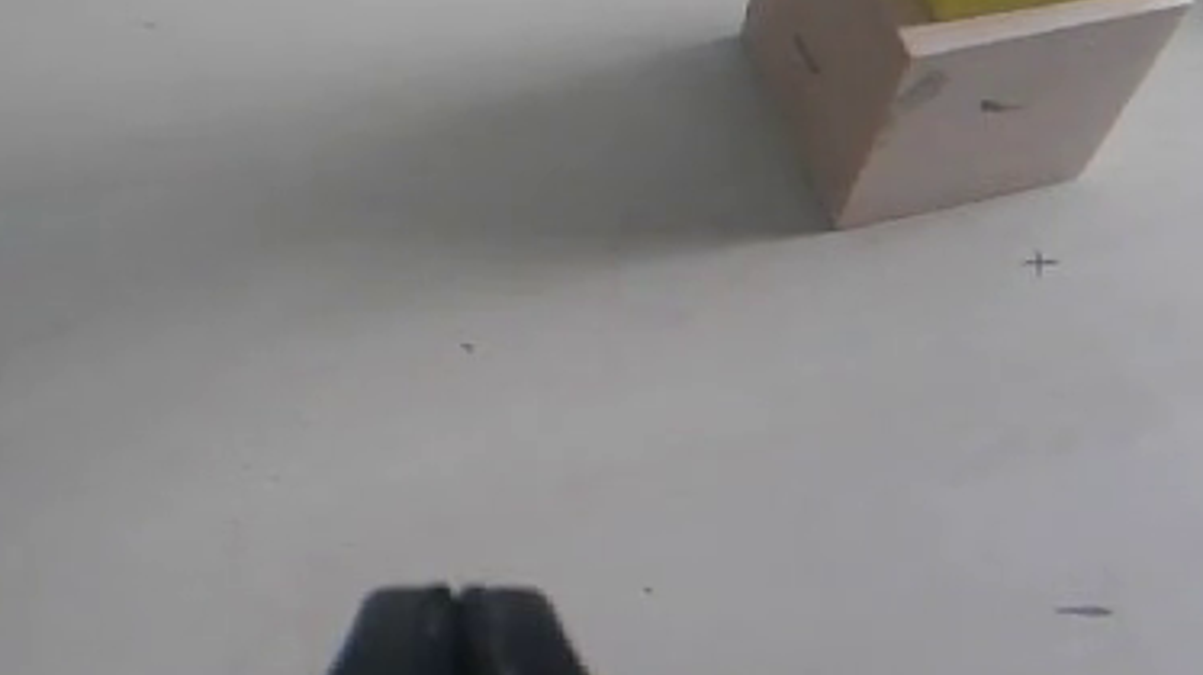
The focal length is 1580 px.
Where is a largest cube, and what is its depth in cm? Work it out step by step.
Pixel: (921, 114)
Opposite edges: (750, 12), (1107, 132)
Apparent size = √((1107 − 750)² + (132 − 12)²) = 377 px
Actual size ≈ 10.7 cm
Depth = focal length × actual size / apparent size = 1580 × 10.7 / 377 = 44.8 cm
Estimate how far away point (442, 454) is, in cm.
42.1
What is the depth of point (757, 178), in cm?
47.3
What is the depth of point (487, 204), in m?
0.465
